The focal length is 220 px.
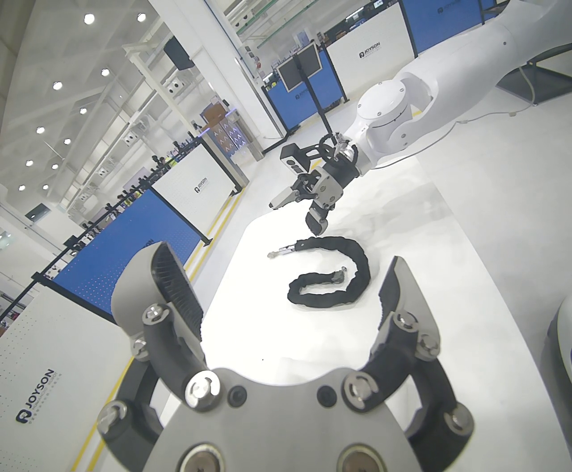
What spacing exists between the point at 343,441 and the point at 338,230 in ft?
1.59

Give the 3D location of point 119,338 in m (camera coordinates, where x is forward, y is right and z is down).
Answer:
(2.035, -1.617, 0.917)

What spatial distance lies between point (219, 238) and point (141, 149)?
441.1 centimetres

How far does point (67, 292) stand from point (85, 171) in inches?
216.11

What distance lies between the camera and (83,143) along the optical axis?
5.28 metres

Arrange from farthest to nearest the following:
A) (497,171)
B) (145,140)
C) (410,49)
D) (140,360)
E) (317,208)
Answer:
(145,140), (410,49), (497,171), (317,208), (140,360)

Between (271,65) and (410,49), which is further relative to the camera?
(271,65)

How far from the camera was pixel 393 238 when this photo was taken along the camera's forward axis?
40.3 cm

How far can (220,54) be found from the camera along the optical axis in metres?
3.47

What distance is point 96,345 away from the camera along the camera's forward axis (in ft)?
6.11

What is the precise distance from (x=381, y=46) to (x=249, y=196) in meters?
3.17

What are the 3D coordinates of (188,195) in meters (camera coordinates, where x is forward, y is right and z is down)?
(3.010, -1.338, -0.722)

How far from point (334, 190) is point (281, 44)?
594.3 cm

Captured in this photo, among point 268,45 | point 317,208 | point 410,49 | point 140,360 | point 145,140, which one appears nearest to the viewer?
point 140,360

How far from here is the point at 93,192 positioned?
17.670ft

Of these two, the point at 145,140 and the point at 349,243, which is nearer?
the point at 349,243

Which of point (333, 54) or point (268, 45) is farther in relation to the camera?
point (268, 45)

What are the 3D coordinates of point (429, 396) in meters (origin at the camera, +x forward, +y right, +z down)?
(0.067, 0.049, 0.050)

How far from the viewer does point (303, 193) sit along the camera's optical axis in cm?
38.0

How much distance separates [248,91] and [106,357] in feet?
14.44

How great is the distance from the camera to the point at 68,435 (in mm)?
1498

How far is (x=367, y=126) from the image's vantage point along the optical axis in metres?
0.32

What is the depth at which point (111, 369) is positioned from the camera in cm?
190.9
